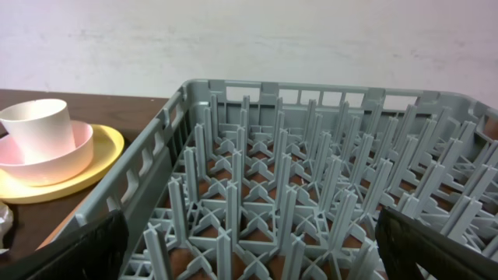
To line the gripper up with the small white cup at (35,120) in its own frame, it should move 27 cm to the left and 4 cm down.
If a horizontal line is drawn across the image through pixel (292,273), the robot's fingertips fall above it.
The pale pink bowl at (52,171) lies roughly 34 cm from the fingertips.
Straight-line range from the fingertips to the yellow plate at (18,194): 36 cm.
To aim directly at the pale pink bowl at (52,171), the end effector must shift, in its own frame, down.
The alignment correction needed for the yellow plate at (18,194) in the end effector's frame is 29 cm to the left and 12 cm down.
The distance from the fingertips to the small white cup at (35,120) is 35 cm.
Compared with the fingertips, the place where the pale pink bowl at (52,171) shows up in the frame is higher.
